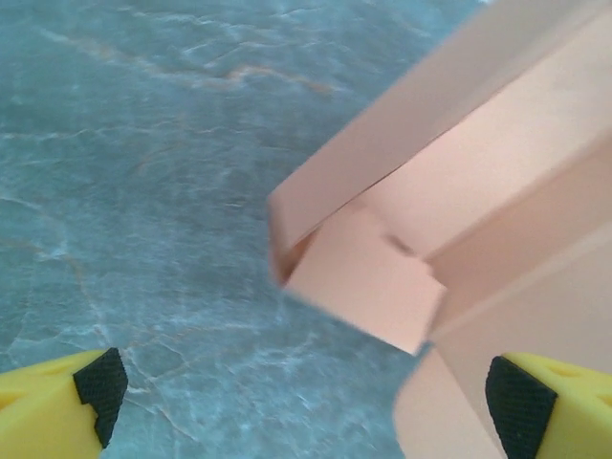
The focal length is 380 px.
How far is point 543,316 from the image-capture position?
0.533 ft

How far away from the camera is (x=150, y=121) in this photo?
7.64 inches

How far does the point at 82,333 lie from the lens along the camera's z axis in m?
0.163

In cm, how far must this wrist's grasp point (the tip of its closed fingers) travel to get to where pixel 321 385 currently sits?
14.6

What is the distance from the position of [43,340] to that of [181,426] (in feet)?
0.240

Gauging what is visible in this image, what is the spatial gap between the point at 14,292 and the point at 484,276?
0.686 ft

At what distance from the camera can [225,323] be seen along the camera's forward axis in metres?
0.199

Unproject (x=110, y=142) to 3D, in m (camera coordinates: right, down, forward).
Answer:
(-0.093, -0.042, 0.182)

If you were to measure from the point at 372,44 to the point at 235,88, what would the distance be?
14.3cm

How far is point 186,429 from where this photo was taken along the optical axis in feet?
0.590

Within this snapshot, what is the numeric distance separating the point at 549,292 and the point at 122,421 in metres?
0.197

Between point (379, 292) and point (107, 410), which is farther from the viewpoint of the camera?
point (379, 292)

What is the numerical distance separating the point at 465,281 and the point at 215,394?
0.455ft

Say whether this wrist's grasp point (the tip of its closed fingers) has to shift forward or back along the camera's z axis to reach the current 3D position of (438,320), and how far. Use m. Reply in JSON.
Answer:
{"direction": "forward", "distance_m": 0.096}

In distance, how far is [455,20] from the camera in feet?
1.285

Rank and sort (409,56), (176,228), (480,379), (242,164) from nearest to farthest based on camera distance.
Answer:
1. (480,379)
2. (176,228)
3. (242,164)
4. (409,56)

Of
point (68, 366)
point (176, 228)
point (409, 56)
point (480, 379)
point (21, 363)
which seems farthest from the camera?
point (409, 56)

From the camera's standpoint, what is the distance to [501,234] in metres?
0.186

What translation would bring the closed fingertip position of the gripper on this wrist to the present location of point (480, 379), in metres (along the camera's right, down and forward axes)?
(0.080, 0.033, 0.076)

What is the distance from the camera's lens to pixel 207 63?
21.8 cm

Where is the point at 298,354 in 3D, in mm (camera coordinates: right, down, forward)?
(-1, 73, 221)

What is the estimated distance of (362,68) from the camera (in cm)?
29.5

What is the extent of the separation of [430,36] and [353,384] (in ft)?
1.057

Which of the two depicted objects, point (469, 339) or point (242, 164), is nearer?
point (469, 339)

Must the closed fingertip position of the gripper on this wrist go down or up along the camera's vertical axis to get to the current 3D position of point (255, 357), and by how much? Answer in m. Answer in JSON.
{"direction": "down", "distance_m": 0.035}

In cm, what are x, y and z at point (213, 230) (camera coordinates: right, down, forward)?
(-4.8, 0.0, 20.4)

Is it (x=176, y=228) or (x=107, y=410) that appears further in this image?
(x=176, y=228)
